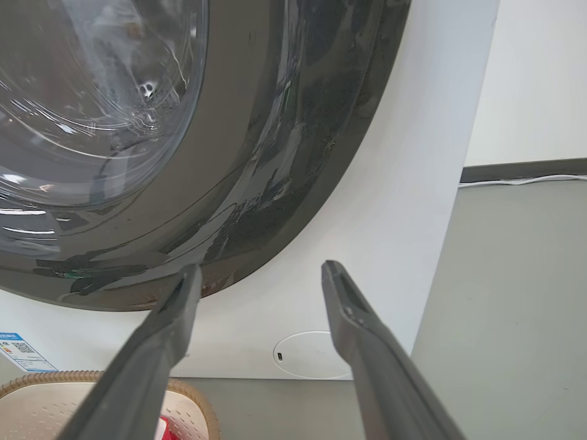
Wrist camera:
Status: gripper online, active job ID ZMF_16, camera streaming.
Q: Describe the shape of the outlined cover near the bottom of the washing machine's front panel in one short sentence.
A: The outlined cover is oval.
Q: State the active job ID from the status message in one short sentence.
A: The active job ID is ZMF_16.
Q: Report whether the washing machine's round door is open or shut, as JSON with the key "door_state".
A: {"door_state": "shut"}
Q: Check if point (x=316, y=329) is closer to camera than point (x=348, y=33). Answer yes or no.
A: no
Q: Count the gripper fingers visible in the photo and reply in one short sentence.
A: There are two gripper fingers visible.
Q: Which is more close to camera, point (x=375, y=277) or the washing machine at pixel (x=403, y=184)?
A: the washing machine at pixel (x=403, y=184)
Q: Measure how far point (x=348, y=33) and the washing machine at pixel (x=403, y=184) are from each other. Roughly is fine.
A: roughly 10 cm
